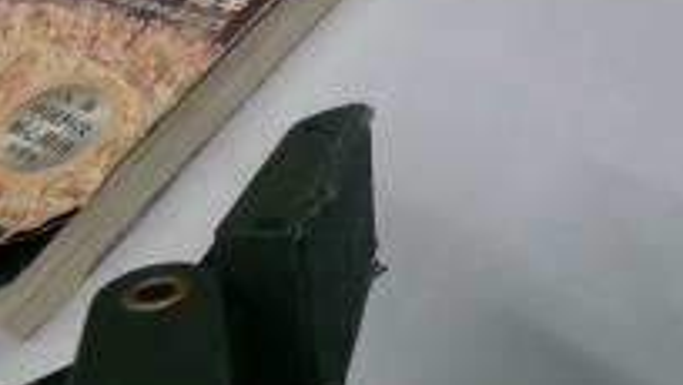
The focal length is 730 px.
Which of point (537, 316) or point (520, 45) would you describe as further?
point (520, 45)

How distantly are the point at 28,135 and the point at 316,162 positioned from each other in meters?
0.095

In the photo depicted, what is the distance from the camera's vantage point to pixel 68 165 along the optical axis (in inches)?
5.93

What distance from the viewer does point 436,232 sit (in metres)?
0.141

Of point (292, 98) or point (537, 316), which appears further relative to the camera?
point (292, 98)

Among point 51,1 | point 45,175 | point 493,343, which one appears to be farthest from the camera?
point 51,1

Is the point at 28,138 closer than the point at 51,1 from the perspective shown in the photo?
Yes

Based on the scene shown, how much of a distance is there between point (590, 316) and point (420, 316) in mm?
30

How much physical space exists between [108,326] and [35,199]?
0.088 meters

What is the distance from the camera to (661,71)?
156 millimetres

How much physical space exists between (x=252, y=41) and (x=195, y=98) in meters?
0.019

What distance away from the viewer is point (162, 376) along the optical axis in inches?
2.39

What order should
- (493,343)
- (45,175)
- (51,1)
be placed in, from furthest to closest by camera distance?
(51,1) → (45,175) → (493,343)

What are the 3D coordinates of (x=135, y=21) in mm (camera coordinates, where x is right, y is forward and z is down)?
(-46, 175, -39)

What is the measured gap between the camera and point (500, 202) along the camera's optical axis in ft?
0.468

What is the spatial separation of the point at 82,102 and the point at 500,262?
92mm

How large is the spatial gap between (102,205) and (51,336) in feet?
0.079

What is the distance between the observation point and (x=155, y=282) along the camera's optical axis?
0.072 m

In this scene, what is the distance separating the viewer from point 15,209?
147mm

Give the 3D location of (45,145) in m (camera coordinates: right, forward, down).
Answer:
(-0.056, 0.156, -0.010)

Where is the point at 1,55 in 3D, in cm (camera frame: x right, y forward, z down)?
(-7.4, 17.7, -3.1)

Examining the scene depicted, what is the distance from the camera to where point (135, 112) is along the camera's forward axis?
0.156 meters

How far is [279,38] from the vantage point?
0.170m
